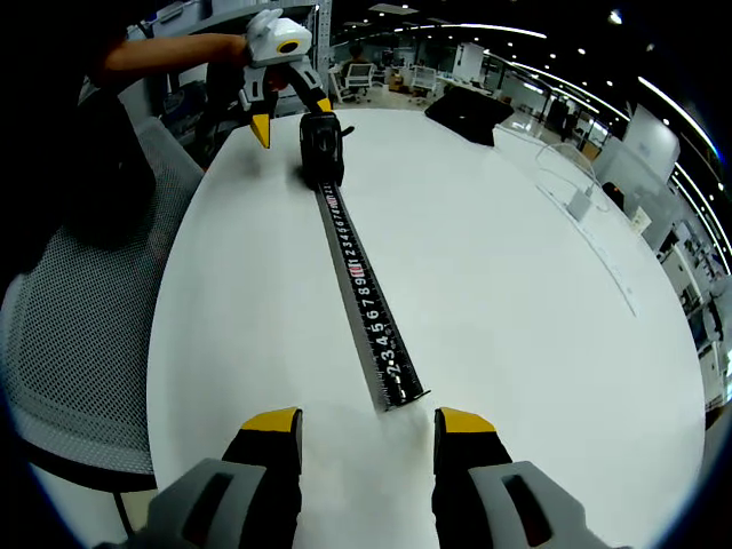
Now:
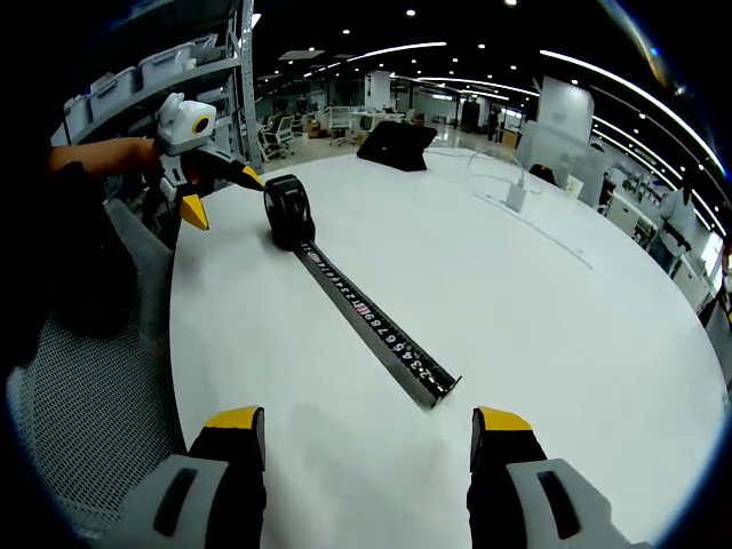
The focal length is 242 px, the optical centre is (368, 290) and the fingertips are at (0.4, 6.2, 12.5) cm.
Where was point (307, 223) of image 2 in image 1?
[336, 164]
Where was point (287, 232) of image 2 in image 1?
[314, 170]
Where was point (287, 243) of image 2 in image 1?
[312, 181]
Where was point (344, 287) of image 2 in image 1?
[348, 241]
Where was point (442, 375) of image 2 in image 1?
[412, 379]
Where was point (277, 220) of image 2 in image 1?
[306, 155]
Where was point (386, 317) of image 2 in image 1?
[377, 287]
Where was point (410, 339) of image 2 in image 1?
[393, 321]
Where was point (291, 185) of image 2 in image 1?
[326, 122]
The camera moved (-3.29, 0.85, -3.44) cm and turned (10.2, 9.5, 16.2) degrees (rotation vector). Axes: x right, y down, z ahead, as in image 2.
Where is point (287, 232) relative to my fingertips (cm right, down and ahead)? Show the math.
In image 1: (314, 170)
Lens distortion: too large to triangulate
Depth by eye ≈ 28.6 cm
Right of the camera ≈ -10.2 cm
Down from the camera ≈ -7.3 cm
Offset = (right, down, depth) − fingertips = (-10.2, -7.3, 28.6) − (0.4, 6.2, 12.5) = (-10.6, -13.5, 16.1) cm
Between the fingers? no
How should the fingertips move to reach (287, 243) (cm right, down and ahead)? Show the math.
In image 1: (312, 181)
Lens distortion: too large to triangulate
Depth by eye ≈ 29.7 cm
Right of the camera ≈ -10.5 cm
Down from the camera ≈ -6.2 cm
Offset = (right, down, depth) − fingertips = (-10.5, -6.2, 29.7) − (0.4, 6.2, 12.5) = (-10.9, -12.4, 17.2) cm
Between the fingers? no
